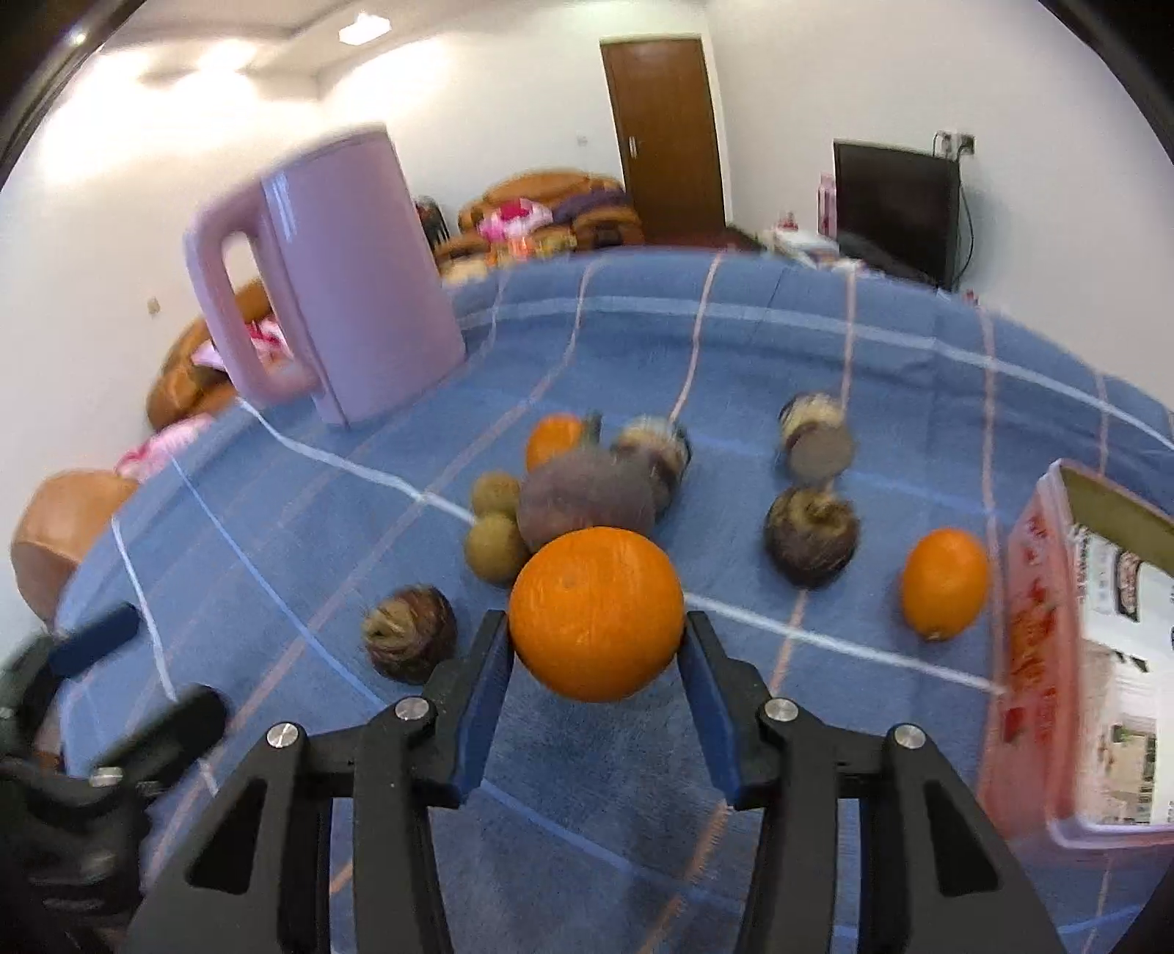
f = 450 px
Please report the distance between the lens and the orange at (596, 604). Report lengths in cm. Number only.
9.8
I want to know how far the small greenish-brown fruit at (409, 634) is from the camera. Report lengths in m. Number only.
0.143
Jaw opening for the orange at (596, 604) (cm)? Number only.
4.3
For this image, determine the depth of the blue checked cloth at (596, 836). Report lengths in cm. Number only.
10.5
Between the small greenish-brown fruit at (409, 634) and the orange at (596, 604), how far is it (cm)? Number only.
8.2
